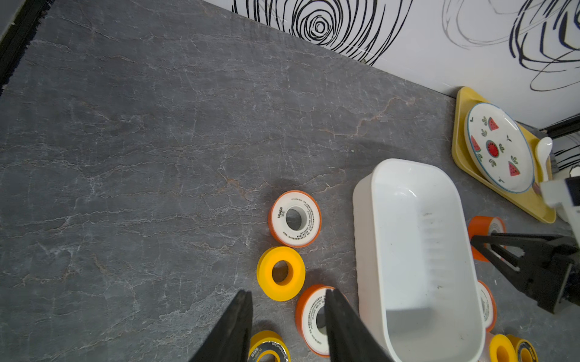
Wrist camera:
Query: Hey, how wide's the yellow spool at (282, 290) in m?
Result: 0.060 meters.
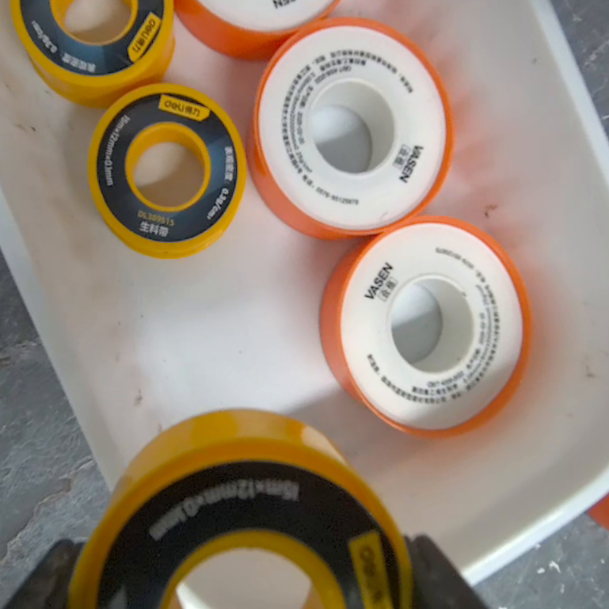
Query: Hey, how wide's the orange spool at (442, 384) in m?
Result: 0.075 meters.
